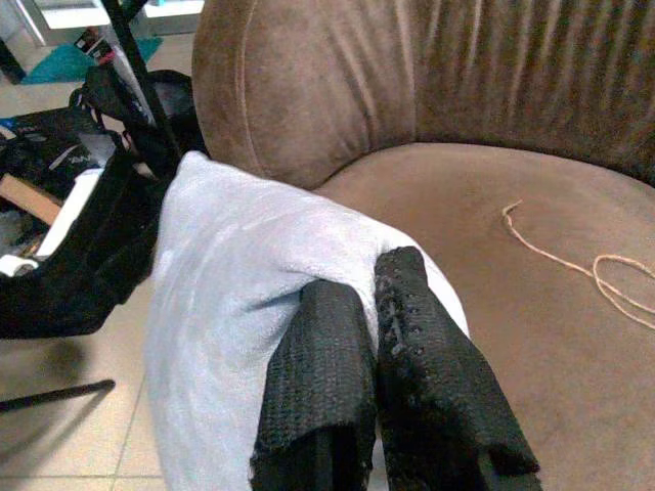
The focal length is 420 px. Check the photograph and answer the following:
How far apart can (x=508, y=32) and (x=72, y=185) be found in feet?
3.547

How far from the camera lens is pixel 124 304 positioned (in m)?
0.976

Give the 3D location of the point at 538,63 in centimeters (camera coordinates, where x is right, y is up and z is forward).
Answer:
(29.5, 24.3, 55.5)

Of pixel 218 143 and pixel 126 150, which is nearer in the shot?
pixel 218 143

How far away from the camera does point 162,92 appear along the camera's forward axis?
1.144m

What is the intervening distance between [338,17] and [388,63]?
97mm

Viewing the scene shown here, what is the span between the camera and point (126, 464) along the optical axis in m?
0.773

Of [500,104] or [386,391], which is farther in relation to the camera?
[500,104]

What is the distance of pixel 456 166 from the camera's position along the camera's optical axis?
2.002 feet

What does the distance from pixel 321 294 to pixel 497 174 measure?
22.62 inches

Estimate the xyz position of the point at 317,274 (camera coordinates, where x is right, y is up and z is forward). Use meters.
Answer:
(-0.001, -0.006, 0.087)

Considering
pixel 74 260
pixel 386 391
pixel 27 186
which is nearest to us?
pixel 386 391

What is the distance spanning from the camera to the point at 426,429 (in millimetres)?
60

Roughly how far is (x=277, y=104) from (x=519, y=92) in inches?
13.47

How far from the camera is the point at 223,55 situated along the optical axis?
0.490m

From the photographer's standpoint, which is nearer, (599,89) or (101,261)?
(599,89)

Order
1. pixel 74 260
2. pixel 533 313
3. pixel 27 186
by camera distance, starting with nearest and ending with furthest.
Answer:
1. pixel 533 313
2. pixel 74 260
3. pixel 27 186

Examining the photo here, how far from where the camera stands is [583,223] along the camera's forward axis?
1.647 ft

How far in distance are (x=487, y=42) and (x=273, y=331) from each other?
0.596m

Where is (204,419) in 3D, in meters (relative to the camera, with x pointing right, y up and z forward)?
(-0.036, -0.054, 0.128)

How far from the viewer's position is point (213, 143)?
0.543 metres

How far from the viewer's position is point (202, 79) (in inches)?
19.94

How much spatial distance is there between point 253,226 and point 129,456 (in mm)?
821
